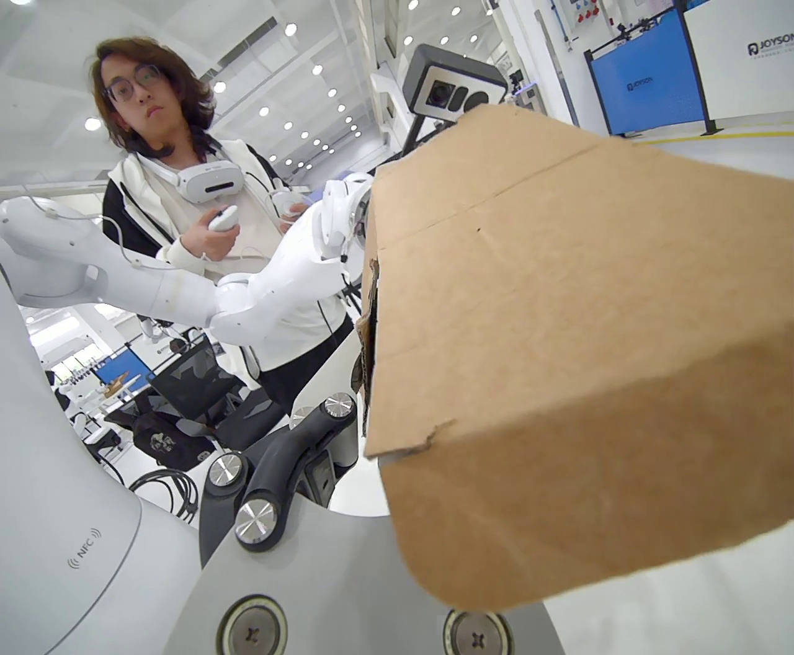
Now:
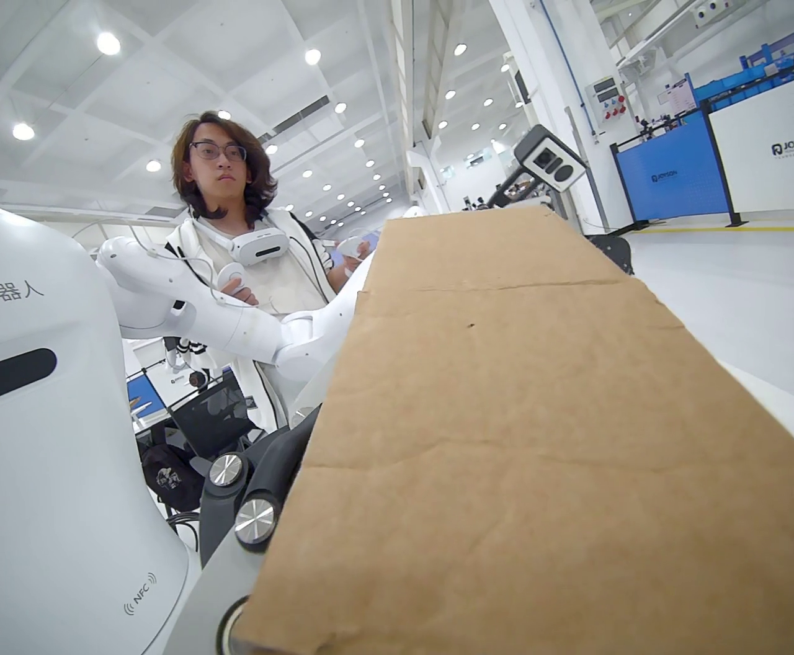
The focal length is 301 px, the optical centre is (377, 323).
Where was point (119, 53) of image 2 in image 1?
[32, 2]
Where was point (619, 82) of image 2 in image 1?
out of view
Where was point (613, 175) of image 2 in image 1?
[588, 86]
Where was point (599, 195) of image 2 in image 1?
[574, 108]
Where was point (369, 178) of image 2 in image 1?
[333, 111]
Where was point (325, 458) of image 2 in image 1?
moved
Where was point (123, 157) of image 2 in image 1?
[58, 119]
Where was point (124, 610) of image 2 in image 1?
[69, 564]
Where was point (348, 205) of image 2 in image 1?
[315, 144]
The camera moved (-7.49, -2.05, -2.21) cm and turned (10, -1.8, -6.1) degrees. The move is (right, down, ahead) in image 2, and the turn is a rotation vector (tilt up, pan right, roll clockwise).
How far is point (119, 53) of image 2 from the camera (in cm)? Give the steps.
Match in image 1: (32, 2)
Lens distortion: too large to triangulate
Estimated depth ≈ 245.6 cm
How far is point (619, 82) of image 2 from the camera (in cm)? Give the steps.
Match in image 1: out of view, so can't triangulate
Estimated depth ≈ 263.0 cm
